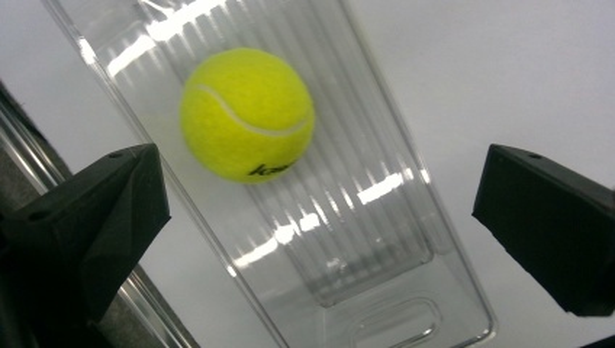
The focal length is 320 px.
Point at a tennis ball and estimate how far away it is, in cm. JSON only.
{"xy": [247, 109], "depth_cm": 14.2}
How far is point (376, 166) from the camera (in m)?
0.205
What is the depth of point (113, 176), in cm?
6.8
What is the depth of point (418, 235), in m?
0.217
